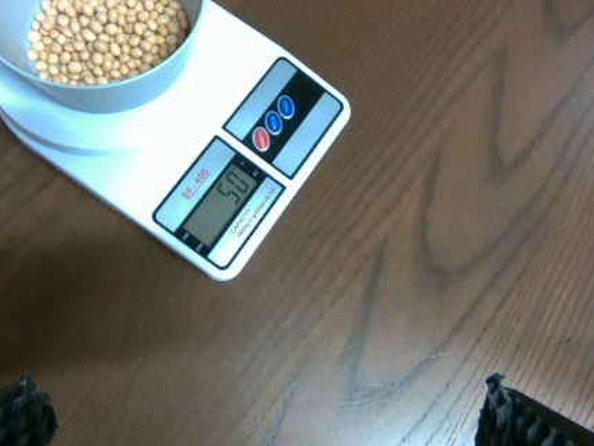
Prompt: Within 4.9cm, is the end effector aimed at the display? Reply YES or NO.
Response: YES

Prompt: Say the move that gets the fingers lined up with the bowl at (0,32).
Response: 13.9cm left, 7.2cm up

Prompt: gripper pushed 10cm where it points... still short of the display? Reply YES or NO.
Response: YES

